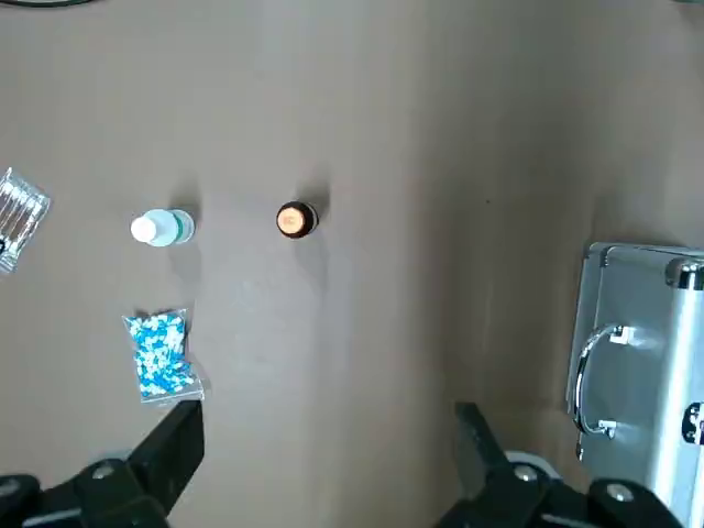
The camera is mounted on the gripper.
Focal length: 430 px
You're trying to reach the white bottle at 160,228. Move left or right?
Pretty sure it's left.
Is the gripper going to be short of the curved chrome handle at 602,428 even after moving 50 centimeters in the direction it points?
No.
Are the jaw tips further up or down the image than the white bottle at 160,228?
In the image, the jaw tips appear further down.
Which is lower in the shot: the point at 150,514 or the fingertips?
In the shot, the point at 150,514 appears lower than the fingertips.
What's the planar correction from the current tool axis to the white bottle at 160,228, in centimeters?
The sideways and vertical offset from the gripper's axis to the white bottle at 160,228 is 22.6 centimeters left and 5.6 centimeters up.
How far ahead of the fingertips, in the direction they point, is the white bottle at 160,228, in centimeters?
35.0 centimeters in the pointing direction.
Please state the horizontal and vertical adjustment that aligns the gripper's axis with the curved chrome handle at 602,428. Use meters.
It's 0.247 meters right and 0.136 meters down in the gripper's frame.
